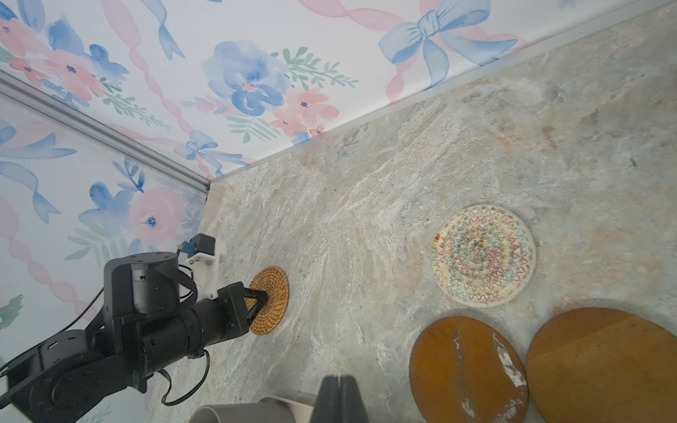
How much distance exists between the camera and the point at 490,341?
0.283m

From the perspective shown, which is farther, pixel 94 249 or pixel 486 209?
pixel 94 249

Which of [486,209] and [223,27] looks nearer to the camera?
[486,209]

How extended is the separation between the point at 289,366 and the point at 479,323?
0.271 meters

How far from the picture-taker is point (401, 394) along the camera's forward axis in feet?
1.062

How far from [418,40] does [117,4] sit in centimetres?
42.4

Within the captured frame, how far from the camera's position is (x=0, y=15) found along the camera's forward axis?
0.469 m

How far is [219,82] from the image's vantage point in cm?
53.5

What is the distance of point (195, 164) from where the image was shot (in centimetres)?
79.1

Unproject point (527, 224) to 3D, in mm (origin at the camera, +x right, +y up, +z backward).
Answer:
(197, -14, -312)

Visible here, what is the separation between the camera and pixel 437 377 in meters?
0.299

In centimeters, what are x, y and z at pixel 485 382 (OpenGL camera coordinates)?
(13.6, -14.9, -27.4)

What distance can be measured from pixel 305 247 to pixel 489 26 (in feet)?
1.272

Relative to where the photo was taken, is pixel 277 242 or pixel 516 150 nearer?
pixel 516 150

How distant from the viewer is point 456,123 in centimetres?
40.7

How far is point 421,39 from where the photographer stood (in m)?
0.419

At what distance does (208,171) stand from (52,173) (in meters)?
0.312

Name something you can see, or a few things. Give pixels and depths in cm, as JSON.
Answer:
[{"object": "pale woven round coaster", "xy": [484, 255], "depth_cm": 32.3}]
